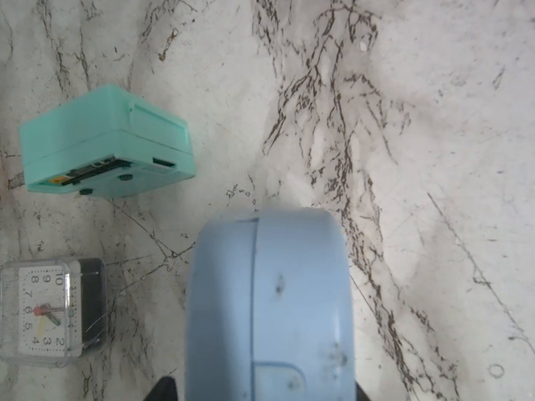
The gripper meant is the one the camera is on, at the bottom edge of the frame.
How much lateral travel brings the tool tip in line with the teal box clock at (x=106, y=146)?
Roughly 2.2 inches left for the teal box clock at (x=106, y=146).
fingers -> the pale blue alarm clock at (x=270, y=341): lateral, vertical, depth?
0.2 inches right, 1.4 inches up and 0.6 inches back, gripper frame.
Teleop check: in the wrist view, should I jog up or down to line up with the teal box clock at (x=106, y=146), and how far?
The teal box clock at (x=106, y=146) is 2.2 inches up.
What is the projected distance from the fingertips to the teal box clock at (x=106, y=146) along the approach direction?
2.2 inches along the approach axis.
